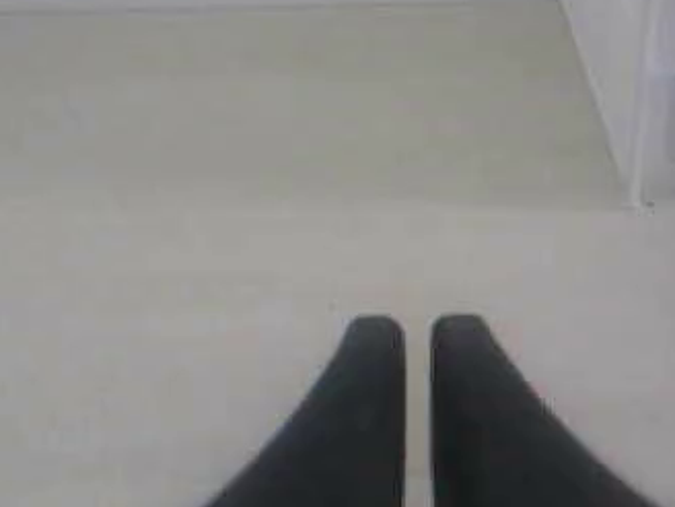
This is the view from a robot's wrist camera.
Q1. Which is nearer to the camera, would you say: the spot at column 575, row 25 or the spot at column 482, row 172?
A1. The spot at column 482, row 172

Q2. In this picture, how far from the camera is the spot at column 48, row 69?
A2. 630 millimetres

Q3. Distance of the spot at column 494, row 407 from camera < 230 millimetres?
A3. Yes

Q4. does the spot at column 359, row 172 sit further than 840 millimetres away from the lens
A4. No

